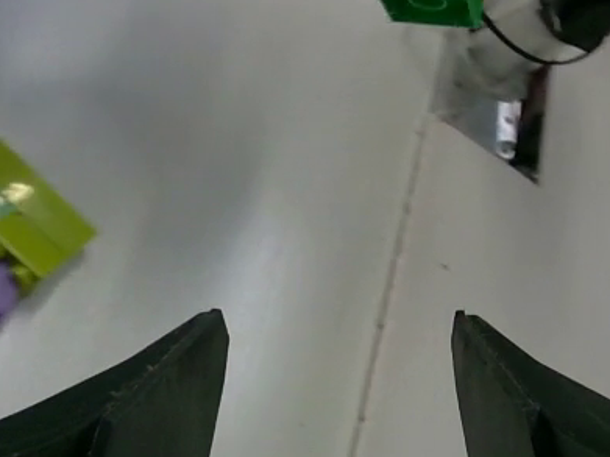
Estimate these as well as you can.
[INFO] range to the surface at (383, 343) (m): 0.407
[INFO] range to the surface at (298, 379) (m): 0.373
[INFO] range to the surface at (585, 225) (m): 0.555
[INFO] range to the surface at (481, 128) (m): 0.517
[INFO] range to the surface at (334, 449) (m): 0.371
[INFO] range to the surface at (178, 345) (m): 0.124
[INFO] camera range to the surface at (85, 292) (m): 0.329
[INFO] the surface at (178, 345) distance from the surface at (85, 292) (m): 0.223
